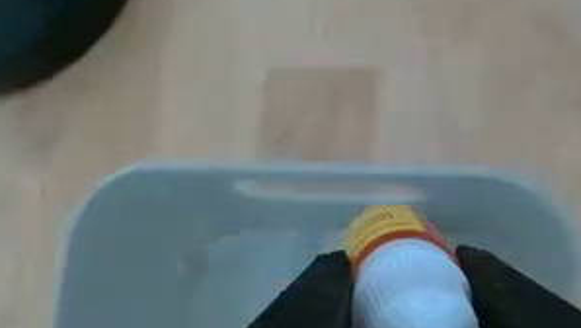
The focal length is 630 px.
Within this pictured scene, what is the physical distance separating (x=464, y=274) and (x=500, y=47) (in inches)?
6.65

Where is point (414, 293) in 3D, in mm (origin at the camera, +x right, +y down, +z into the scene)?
(17, 18, 85)

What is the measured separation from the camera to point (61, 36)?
27.2 centimetres

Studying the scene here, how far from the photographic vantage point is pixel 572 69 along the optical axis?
0.758ft

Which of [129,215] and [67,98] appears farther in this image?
[67,98]

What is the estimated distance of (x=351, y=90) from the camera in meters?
0.25

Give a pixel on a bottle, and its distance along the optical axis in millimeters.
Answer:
(404, 299), 85 millimeters

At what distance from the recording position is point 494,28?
0.24m

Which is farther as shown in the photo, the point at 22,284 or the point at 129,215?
the point at 22,284

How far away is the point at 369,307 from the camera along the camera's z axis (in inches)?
3.49

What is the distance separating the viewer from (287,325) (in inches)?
3.02

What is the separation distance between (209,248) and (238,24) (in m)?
0.10

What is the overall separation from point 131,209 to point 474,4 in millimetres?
154

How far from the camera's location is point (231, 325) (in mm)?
241

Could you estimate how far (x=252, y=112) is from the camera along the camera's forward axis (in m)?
0.26

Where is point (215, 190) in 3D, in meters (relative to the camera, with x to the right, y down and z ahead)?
(-0.023, 0.008, 0.199)

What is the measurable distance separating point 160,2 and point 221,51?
0.04 meters

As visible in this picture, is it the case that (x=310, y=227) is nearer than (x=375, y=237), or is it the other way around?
(x=375, y=237)
